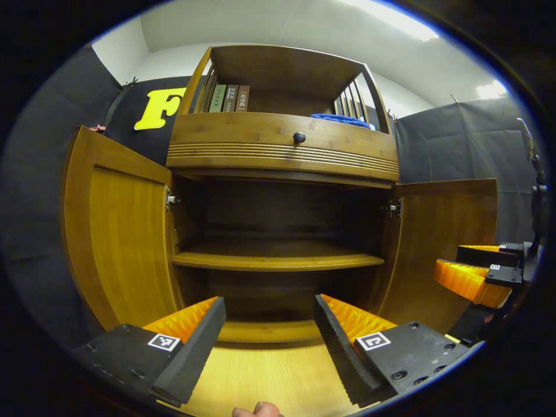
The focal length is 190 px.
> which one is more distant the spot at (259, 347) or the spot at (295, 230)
It would be the spot at (295, 230).
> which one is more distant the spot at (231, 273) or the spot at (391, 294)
It would be the spot at (231, 273).
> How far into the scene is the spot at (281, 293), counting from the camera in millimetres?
723 mm.
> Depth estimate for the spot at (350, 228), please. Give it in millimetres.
Estimated at 630 mm.
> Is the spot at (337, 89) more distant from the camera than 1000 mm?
nope
